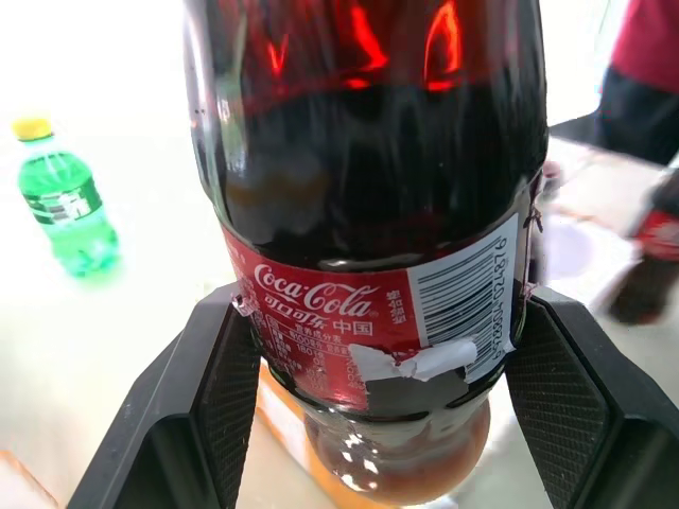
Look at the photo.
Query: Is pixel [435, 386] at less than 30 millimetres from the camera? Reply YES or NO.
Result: NO
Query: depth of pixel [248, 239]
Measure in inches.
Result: 2.4 inches
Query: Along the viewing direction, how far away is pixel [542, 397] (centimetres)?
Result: 7.5 centimetres
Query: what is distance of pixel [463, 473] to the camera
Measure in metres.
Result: 0.097 metres
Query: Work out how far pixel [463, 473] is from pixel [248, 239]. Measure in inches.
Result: 3.0 inches
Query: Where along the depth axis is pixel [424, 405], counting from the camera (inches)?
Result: 2.8 inches
